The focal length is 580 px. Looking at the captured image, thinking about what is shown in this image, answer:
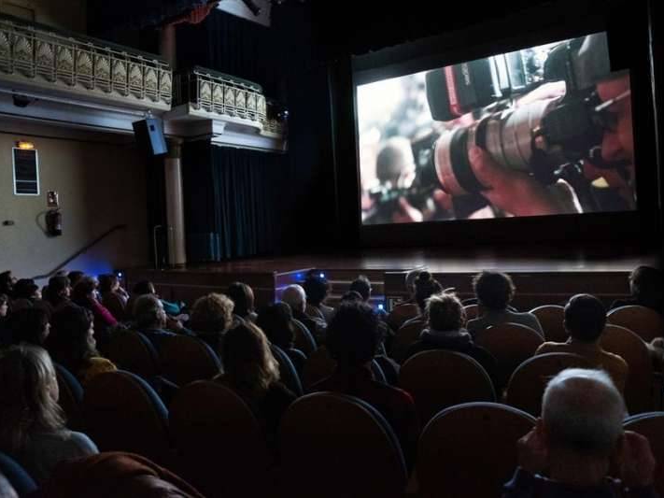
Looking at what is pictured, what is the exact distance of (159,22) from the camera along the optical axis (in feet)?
32.3

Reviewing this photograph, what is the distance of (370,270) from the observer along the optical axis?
8.25 meters

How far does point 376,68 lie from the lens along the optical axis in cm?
1207

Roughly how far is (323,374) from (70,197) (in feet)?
31.1

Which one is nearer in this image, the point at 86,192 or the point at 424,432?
the point at 424,432

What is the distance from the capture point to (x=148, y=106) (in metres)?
10.2

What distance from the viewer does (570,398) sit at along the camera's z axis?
48.1 inches

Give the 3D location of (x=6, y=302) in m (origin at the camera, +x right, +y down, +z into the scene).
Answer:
(-2.69, 0.44, 4.76)

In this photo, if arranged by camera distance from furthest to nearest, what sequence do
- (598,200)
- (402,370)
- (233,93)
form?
(233,93)
(598,200)
(402,370)

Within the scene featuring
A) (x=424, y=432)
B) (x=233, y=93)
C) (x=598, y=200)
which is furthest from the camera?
(x=233, y=93)

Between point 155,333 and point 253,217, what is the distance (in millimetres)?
10344

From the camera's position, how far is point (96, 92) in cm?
921

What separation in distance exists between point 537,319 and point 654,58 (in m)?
1.74

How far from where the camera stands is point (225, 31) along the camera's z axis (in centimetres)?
1293

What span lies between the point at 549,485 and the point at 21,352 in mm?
1445

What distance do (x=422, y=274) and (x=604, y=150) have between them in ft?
22.1

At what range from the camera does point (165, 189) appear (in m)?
11.7

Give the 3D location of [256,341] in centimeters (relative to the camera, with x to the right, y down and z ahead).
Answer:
(-29, 35, 222)

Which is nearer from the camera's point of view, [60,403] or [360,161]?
[60,403]

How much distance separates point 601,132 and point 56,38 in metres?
8.69

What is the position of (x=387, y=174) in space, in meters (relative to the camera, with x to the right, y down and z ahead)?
(1.12, -1.52, 11.84)

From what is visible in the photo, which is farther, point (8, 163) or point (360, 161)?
point (360, 161)

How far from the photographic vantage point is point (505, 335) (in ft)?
9.78
